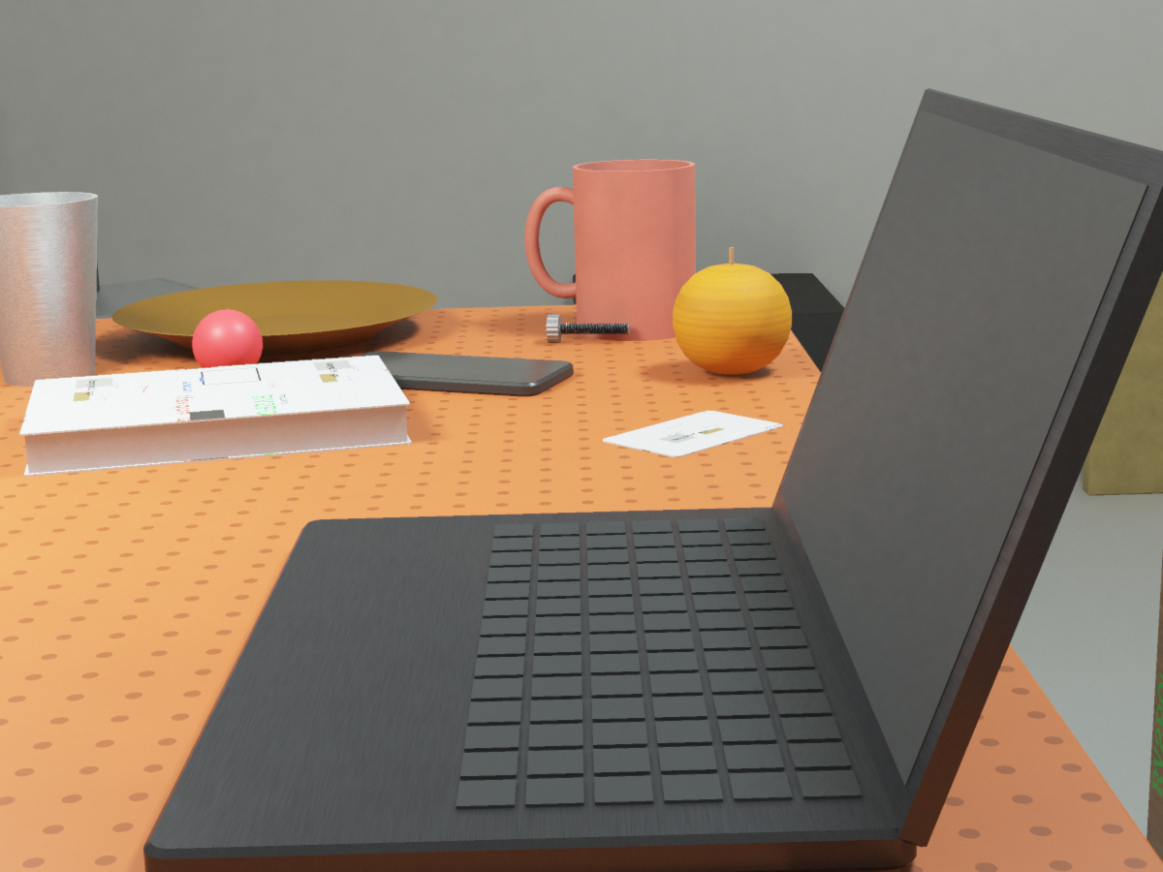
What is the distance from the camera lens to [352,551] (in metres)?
0.71

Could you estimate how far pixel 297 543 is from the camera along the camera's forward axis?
0.72 meters

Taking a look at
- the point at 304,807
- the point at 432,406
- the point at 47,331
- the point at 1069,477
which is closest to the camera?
the point at 1069,477

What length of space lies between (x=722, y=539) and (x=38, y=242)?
54.4cm

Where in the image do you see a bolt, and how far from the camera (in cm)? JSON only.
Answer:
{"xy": [581, 328], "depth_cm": 117.8}

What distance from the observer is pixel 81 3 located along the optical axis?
164.62 inches

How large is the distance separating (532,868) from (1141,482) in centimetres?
373.2

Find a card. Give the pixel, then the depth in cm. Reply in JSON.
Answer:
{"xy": [692, 433], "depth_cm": 92.9}

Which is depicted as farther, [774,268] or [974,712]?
[774,268]

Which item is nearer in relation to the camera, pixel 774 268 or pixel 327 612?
pixel 327 612

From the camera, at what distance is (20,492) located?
0.85 meters

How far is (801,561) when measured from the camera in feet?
2.20

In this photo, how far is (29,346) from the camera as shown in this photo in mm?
1084

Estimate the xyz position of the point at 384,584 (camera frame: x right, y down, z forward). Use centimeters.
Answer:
(-7.5, 5.6, 66.9)

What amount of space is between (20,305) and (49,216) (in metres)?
0.06

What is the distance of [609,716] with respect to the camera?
0.54 metres

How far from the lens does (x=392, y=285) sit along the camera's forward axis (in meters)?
1.31

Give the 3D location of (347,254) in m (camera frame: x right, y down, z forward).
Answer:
(-0.561, -0.436, 4.234)

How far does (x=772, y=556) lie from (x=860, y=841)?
0.757ft
